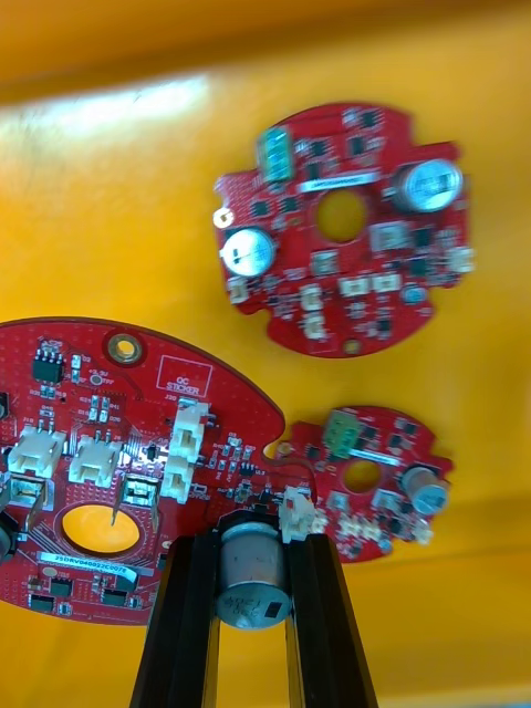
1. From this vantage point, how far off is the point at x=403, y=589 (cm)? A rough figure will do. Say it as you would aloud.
Twenty-four centimetres
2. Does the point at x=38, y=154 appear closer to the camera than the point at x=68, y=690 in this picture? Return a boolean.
True
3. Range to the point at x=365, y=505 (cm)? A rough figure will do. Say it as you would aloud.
Twenty-two centimetres
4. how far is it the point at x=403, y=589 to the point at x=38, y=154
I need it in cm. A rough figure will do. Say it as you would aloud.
Twenty-seven centimetres
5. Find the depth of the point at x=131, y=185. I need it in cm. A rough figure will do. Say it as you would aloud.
Sixteen centimetres
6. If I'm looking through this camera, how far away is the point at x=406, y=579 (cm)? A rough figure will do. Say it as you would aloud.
Twenty-four centimetres
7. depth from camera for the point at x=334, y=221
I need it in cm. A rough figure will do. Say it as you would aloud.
Sixteen centimetres
